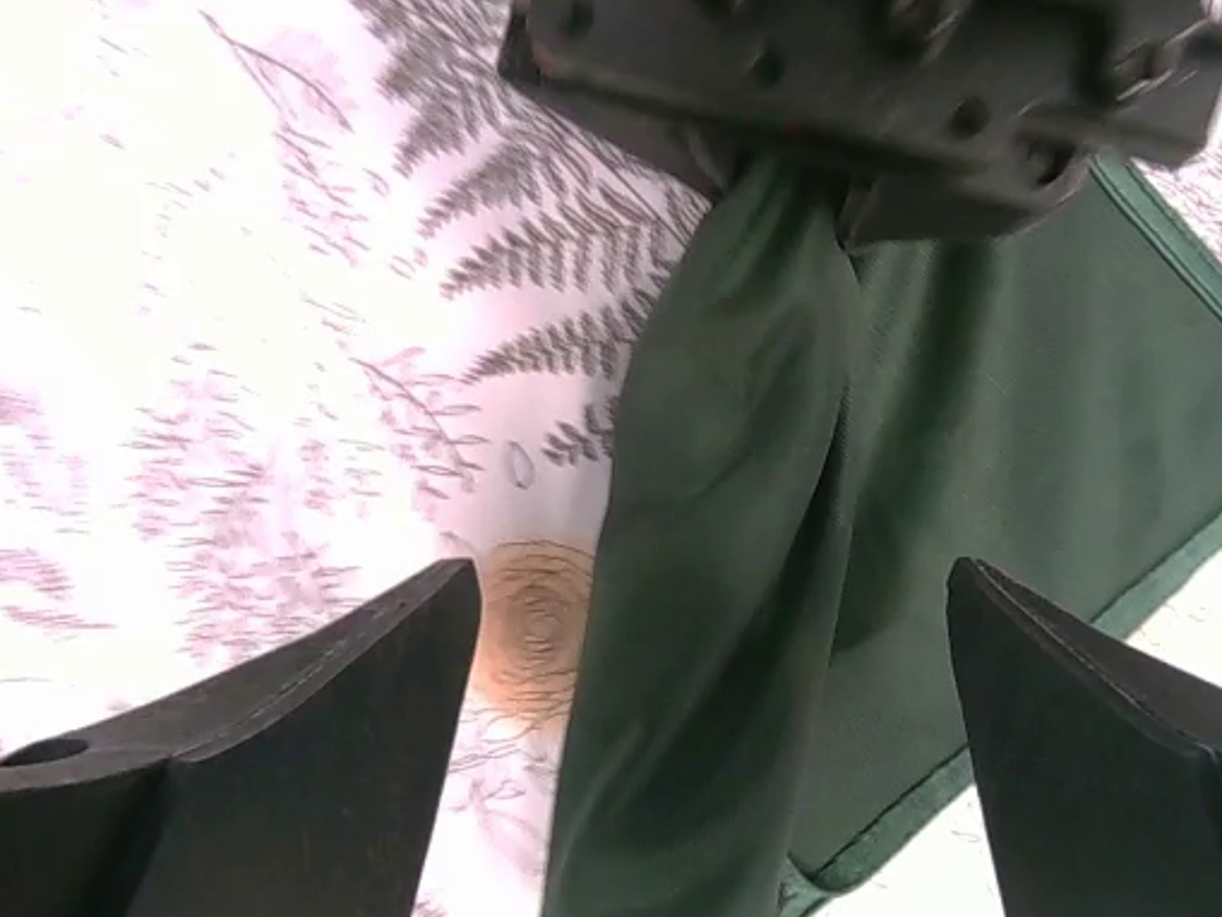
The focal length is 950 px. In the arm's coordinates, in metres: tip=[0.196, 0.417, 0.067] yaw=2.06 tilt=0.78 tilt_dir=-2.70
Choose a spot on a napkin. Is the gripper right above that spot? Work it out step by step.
Napkin: pixel (719, 788)
Going straight down, the gripper lands at: (704, 549)
Gap right in the image ≈ 0.003 m
Gap up in the image ≈ -0.048 m
Image right, in the arm's axes = (cos(yaw), sin(yaw)) = (cos(2.06), sin(2.06)) = (-0.470, 0.883)
Image up, in the arm's axes = (-sin(yaw), cos(yaw)) = (-0.883, -0.470)
Move = gap right * image right + gap up * image up = 0.003 * (-0.470, 0.883) + (-0.048) * (-0.883, -0.470) = (0.041, 0.025) m
Goal = tip + move = (0.196, 0.417) + (0.041, 0.025) = (0.237, 0.442) m
Length of the move = sqrt(0.041^2 + 0.025^2) = 0.048 m
Lined up (within 0.02 m)? 0.048 >= 0.02, so no
